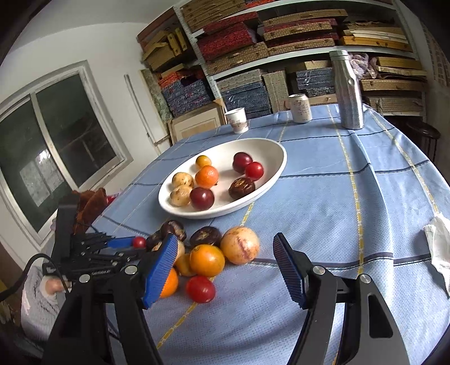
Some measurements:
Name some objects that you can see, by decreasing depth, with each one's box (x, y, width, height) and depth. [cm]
- white paper cup: [224, 108, 25, 26]; 56.3 cm
- white drink can: [288, 94, 24, 30]; 44.0 cm
- white oval plate: [158, 138, 129, 81]; 32.5 cm
- orange tangerine: [195, 165, 24, 24]; 31.0 cm
- silver metal bottle: [329, 50, 35, 80]; 29.9 cm
- dark brown mushroom: [228, 177, 27, 23]; 25.6 cm
- dark brown mushroom: [146, 230, 16, 21]; 24.8 cm
- dark brown mushroom: [160, 220, 26, 21]; 24.3 cm
- dark brown mushroom: [189, 226, 33, 22]; 21.6 cm
- round beige fruit: [220, 226, 40, 39]; 17.2 cm
- orange tangerine: [160, 268, 18, 30]; 16.0 cm

